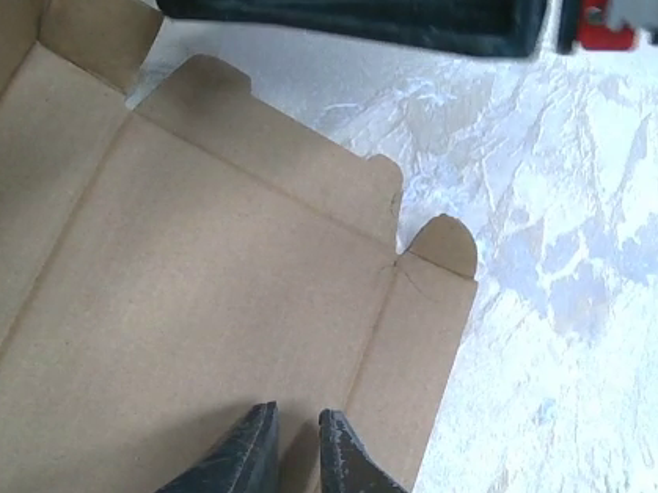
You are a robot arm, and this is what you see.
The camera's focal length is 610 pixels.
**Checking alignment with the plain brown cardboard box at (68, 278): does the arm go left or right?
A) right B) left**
B)

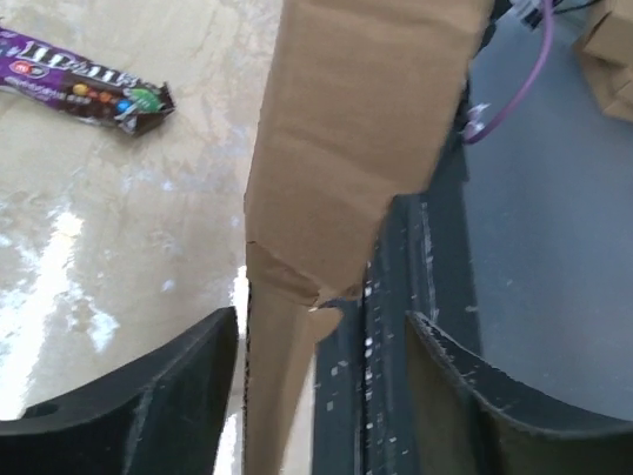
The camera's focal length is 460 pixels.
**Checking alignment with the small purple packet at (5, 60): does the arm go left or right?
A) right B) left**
B)

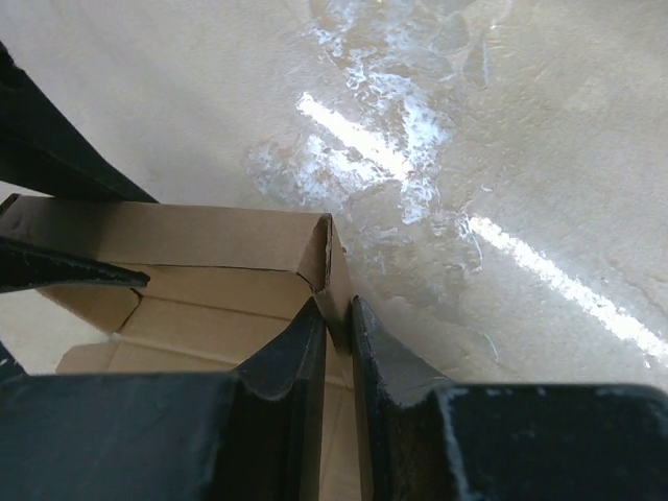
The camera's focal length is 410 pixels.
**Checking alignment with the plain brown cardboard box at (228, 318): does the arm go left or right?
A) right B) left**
B)

